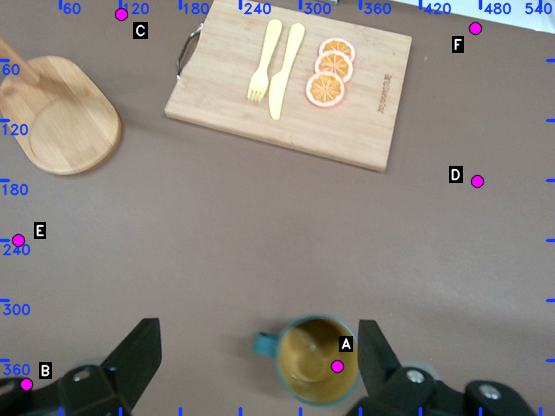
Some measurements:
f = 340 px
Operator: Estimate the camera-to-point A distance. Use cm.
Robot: 35.6 cm
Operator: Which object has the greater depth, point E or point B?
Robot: Point E
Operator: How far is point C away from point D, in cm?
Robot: 62.7 cm
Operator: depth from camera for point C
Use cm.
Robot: 56.4 cm
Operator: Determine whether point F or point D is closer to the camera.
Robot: Point D
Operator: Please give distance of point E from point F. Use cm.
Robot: 76.8 cm
